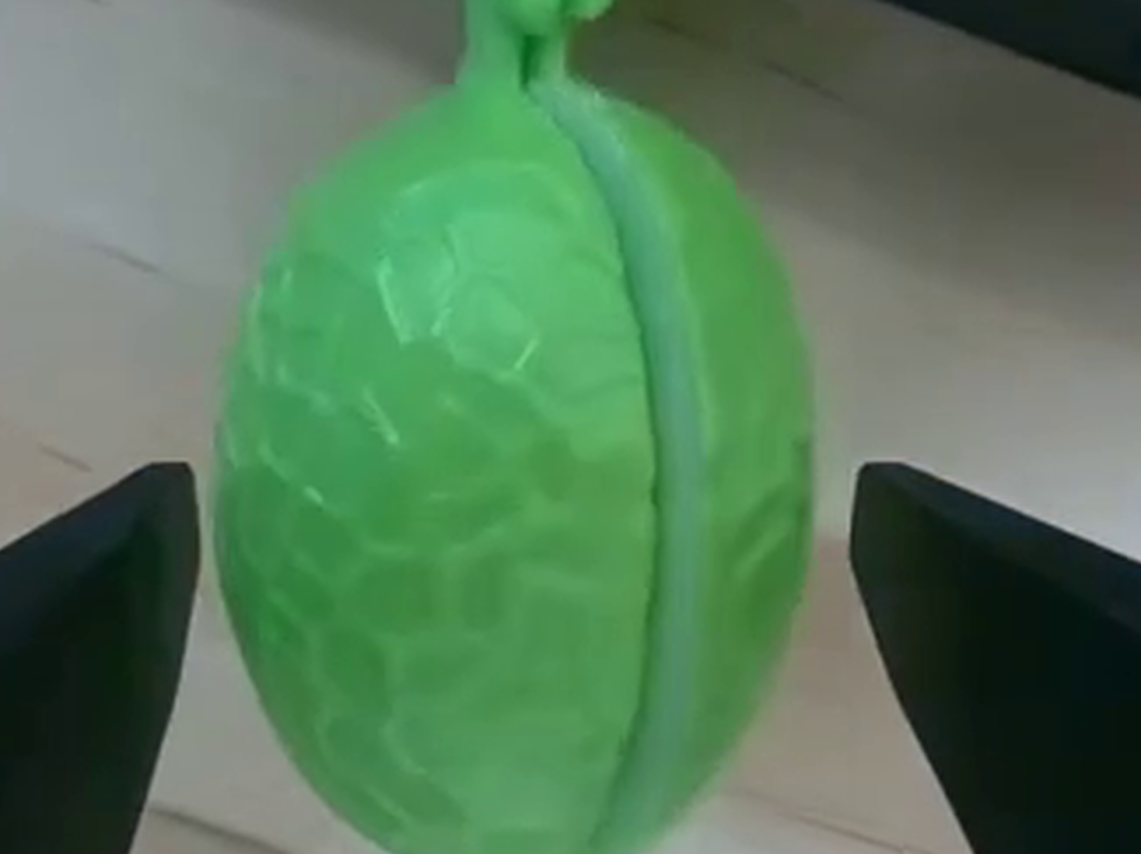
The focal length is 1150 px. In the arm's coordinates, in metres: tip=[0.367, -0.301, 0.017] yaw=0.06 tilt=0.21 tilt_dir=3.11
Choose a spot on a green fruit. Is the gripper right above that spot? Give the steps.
Green fruit: pixel (523, 533)
Spot straight below the gripper: (560, 511)
Gap right in the picture ≈ 0.000 m
Gap up in the picture ≈ 0.010 m
Picture right, in the arm's axes = (cos(yaw), sin(yaw)) = (cos(0.06), sin(0.06)) = (0.998, 0.060)
Picture up, in the arm's axes = (-sin(yaw), cos(yaw)) = (-0.060, 0.998)
Move = gap right × picture right + gap up × picture up = 0.000 × (0.998, 0.060) + 0.010 × (-0.060, 0.998) = (-0.001, 0.010) m
Goal = tip + move = (0.367, -0.301) + (-0.001, 0.010) = (0.366, -0.291) m
Distance to move = √((-0.001)² + 0.010²) = 0.010 m
Lined up (within 0.02 m)? 0.010 < 0.02, so yes
